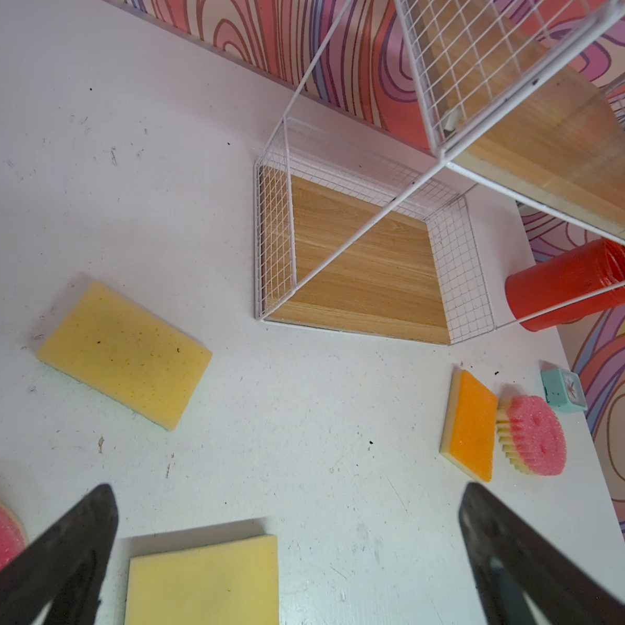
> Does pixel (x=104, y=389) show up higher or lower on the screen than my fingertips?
higher
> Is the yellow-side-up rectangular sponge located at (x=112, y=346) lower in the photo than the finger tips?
no
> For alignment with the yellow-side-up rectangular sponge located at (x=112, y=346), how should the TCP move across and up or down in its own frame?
left 14 centimeters; down 6 centimeters
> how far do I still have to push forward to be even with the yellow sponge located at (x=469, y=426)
27 centimeters
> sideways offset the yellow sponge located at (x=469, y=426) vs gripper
right 24 centimeters
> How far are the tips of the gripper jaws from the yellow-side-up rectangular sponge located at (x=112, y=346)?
23 centimeters
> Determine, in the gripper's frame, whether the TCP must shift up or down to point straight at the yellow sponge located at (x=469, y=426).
down
